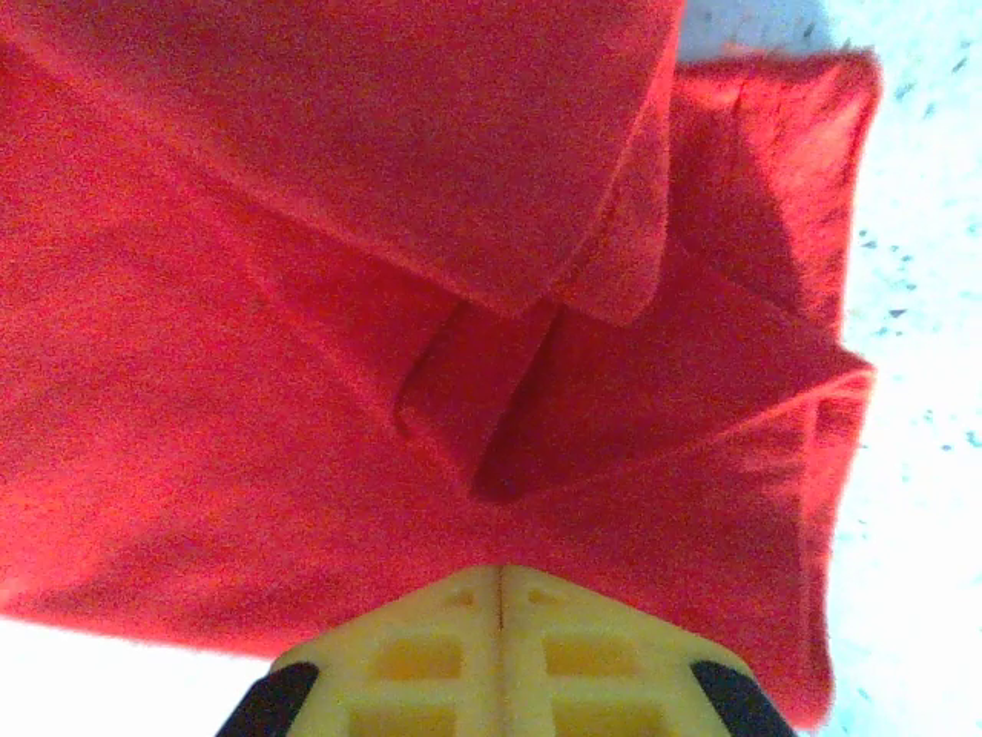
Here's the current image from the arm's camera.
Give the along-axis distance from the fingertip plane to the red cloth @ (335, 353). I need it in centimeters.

3.4

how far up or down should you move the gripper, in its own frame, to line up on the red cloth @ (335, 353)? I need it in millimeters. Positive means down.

-26

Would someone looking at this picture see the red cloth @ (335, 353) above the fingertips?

yes

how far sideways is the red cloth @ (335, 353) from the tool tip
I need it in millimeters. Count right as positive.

-31

